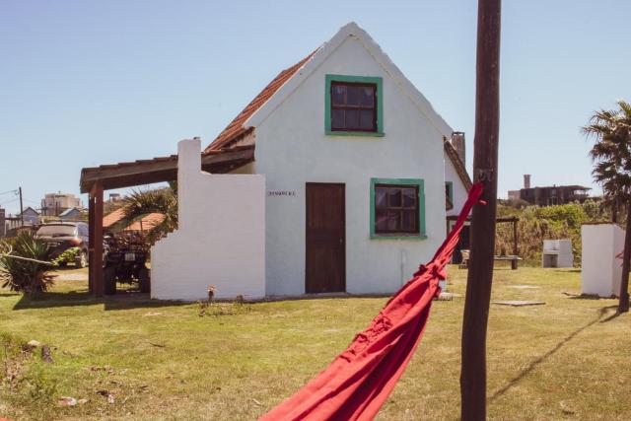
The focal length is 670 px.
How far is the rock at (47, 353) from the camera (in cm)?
746.5
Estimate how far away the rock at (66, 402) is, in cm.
576.4
